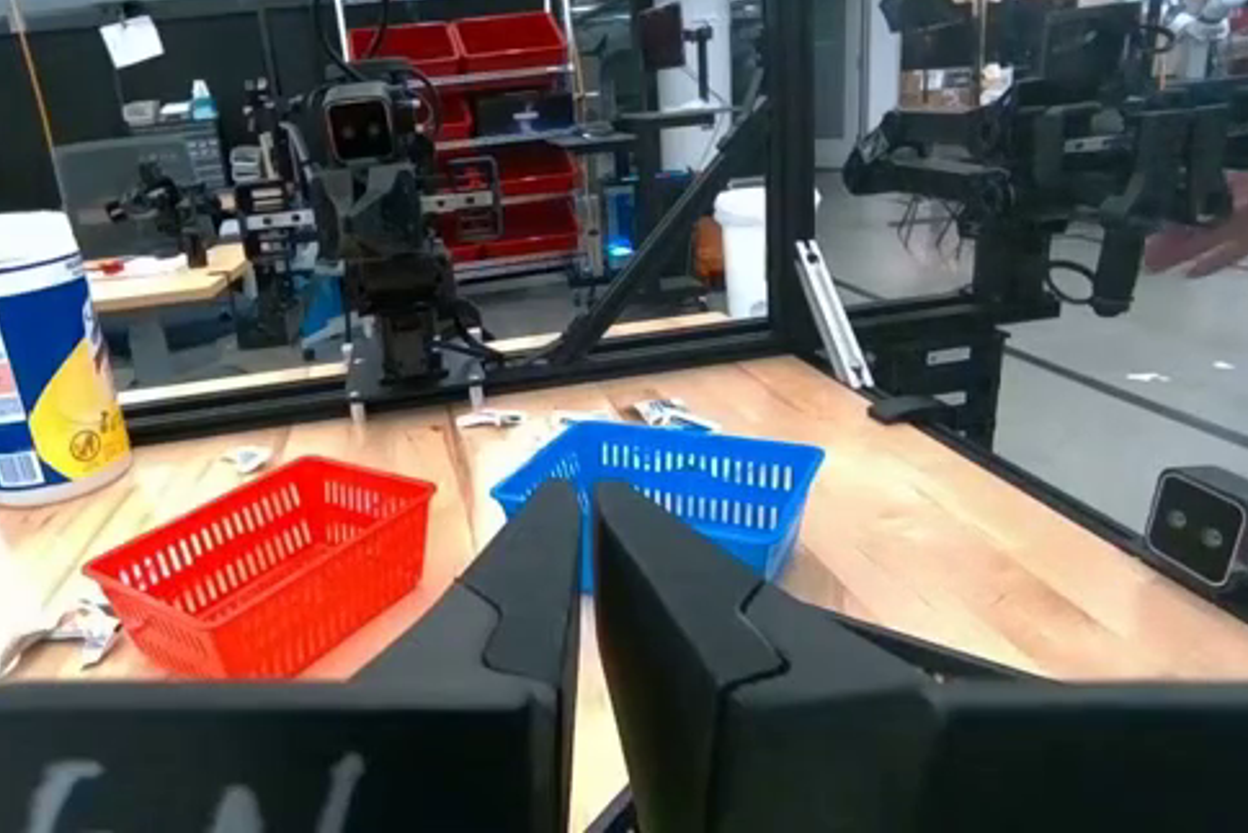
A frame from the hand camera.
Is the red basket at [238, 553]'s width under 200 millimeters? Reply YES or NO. YES
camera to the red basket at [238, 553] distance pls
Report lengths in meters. About 0.476 meters
